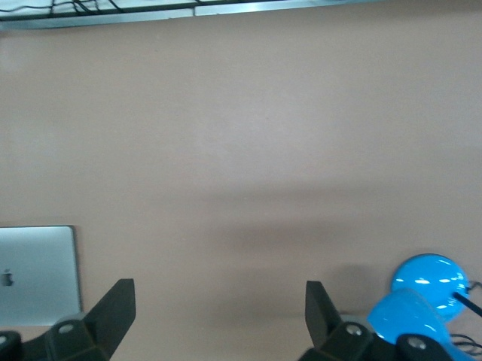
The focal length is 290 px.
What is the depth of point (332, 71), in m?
0.534
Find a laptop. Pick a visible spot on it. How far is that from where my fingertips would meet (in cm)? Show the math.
Where the fingertips would meet: pixel (223, 287), depth ≈ 16.4 cm
Laptop: pixel (39, 274), depth ≈ 60.0 cm
Ahead = object depth − fingertip depth = 60.0 − 16.4 = 43.6 cm
Right of the fingertips ≈ -41.2 cm
Down from the fingertips ≈ 13.4 cm
Distance = √(ahead² + right² + down²) = √(43.6² + (-41.2)² + 13.4²) = 61.5 cm
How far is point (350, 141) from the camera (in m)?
0.544
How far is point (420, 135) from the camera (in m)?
0.535
